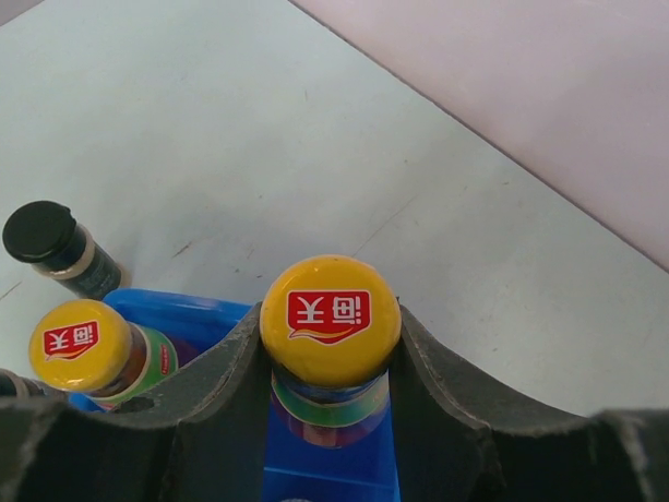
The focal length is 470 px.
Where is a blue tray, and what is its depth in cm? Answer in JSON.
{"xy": [344, 479], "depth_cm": 28.1}
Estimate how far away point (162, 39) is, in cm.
47.6
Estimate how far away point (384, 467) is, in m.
0.286
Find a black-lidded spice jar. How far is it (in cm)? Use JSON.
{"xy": [48, 242], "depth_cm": 27.8}
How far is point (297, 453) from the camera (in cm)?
28.5
